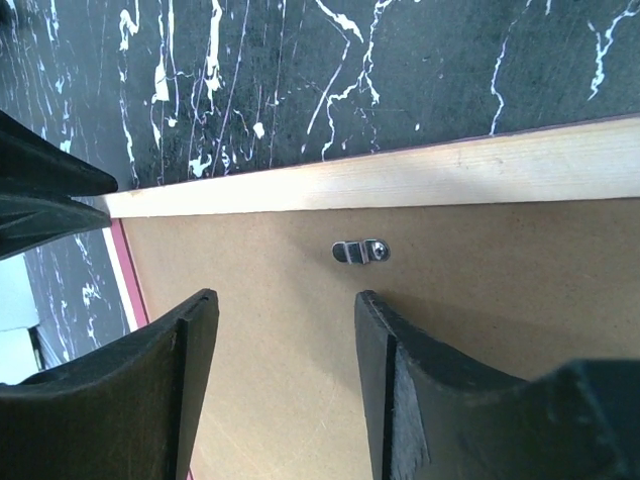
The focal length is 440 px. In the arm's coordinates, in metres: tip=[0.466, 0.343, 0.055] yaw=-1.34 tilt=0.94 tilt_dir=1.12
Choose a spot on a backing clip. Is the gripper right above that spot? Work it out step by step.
Backing clip: at (361, 252)
Spot straight below the gripper: (329, 279)
Offset right in the image: about 0.016 m
Offset up in the image: about 0.015 m
Image right, in the arm's axes = (cos(yaw), sin(yaw)) = (cos(-1.34), sin(-1.34)) = (0.229, -0.973)
Image up, in the arm's axes = (-sin(yaw), cos(yaw)) = (0.973, 0.229)
Move = offset right * image right + offset up * image up = 0.016 * (0.229, -0.973) + 0.015 * (0.973, 0.229) = (0.018, -0.012) m
Goal = tip + move = (0.466, 0.343) + (0.018, -0.012) = (0.484, 0.331) m
Length of the move = sqrt(0.018^2 + (-0.012)^2) = 0.022 m
Lined up (within 0.02 m)? 0.022 >= 0.02, so no
